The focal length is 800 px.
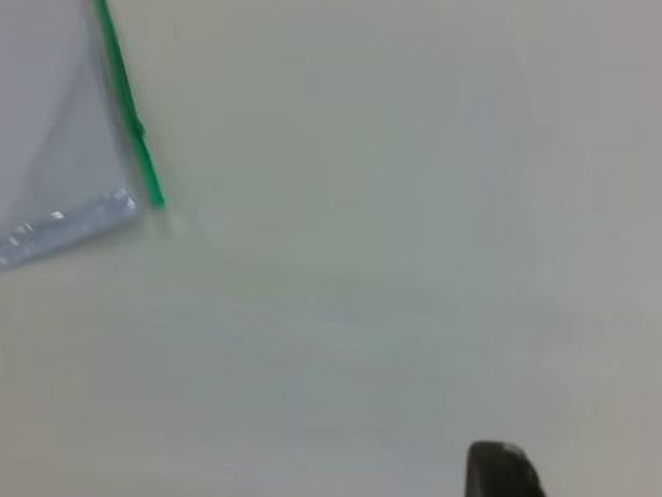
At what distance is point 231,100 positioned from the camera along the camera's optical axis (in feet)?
2.08

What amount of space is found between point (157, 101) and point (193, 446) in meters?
0.28

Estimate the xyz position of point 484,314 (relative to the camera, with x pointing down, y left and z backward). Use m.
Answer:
(0.045, -0.105, -0.551)

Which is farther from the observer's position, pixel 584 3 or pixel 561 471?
pixel 584 3

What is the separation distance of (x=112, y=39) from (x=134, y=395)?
0.982ft

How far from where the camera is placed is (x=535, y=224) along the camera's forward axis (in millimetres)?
594

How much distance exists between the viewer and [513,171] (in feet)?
2.03

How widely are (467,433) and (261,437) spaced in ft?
0.43

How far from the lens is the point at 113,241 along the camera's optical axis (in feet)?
1.82

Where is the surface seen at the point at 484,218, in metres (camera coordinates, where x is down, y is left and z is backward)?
(-0.022, -0.113, -0.594)

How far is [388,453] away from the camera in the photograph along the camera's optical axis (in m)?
0.50

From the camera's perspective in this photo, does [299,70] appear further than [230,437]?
Yes

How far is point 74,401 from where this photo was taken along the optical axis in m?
0.50

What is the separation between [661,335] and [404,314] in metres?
0.17

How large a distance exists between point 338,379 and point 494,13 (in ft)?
1.23

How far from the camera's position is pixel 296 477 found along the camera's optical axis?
0.48m

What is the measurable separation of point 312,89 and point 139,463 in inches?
12.75

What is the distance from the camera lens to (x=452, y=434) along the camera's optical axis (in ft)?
1.66

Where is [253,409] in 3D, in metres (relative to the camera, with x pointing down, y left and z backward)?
(0.103, 0.049, -0.503)

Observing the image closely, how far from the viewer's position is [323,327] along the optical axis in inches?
21.09
